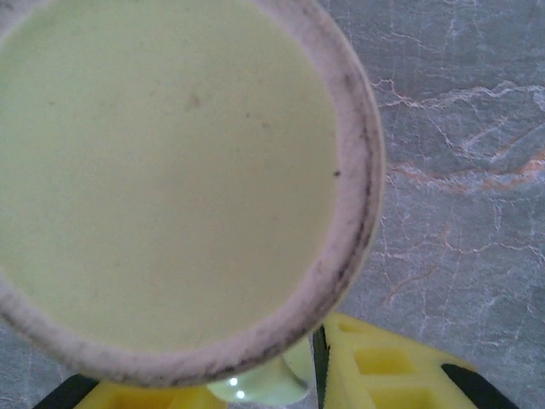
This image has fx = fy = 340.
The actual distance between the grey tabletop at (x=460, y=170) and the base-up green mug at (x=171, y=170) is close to 13 cm.
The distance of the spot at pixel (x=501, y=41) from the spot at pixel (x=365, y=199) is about 13 cm.
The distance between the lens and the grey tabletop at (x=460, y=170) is 14 cm.
